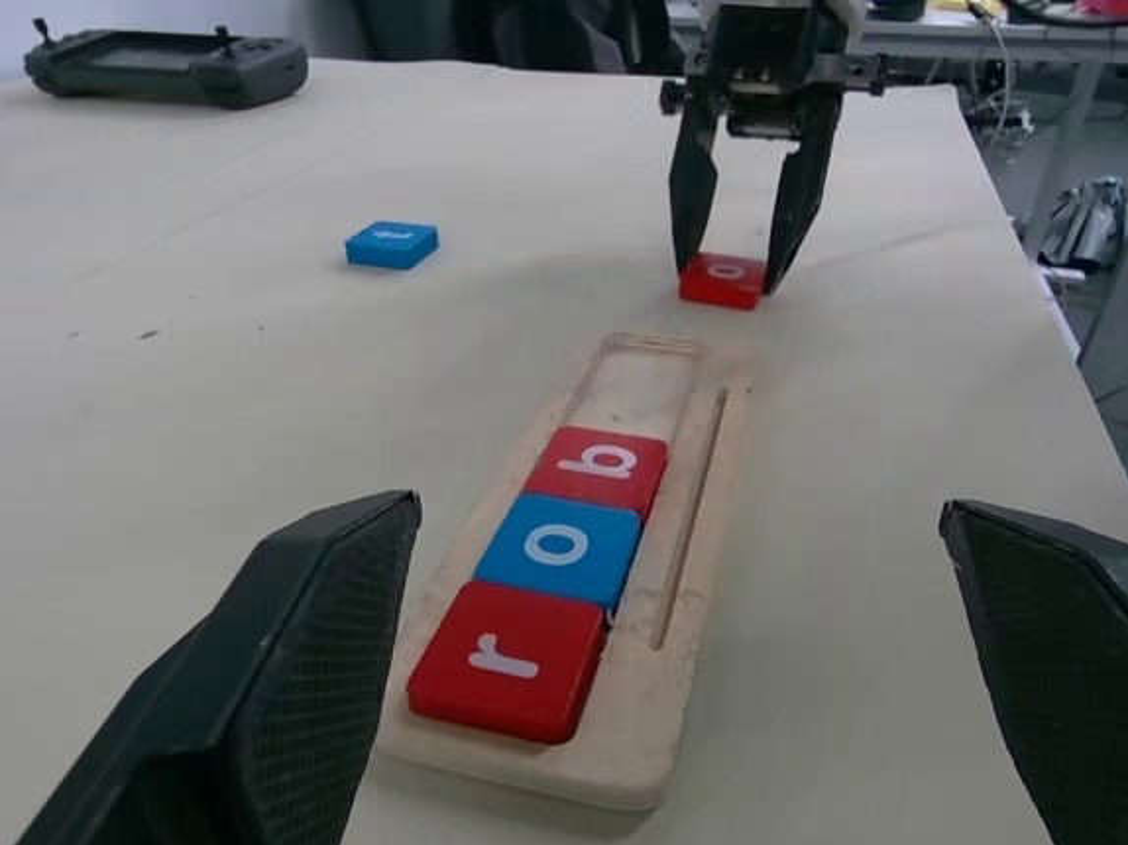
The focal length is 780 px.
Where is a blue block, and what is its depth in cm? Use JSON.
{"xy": [561, 549], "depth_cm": 18.8}
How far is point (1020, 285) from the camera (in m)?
0.350
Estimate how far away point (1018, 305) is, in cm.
33.2
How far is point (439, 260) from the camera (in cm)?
36.1
